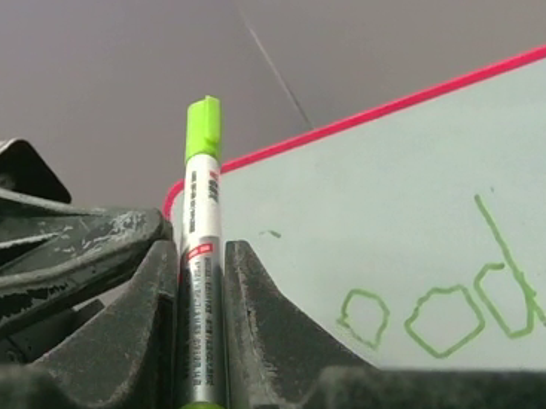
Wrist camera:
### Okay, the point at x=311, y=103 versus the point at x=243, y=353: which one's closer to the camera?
The point at x=243, y=353.

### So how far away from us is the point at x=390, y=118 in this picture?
0.351 metres.

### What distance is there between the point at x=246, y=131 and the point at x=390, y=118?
0.585 metres.

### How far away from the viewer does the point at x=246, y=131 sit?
0.924 metres.

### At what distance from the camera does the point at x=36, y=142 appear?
0.722 metres.

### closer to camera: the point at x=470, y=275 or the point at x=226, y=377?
The point at x=226, y=377.

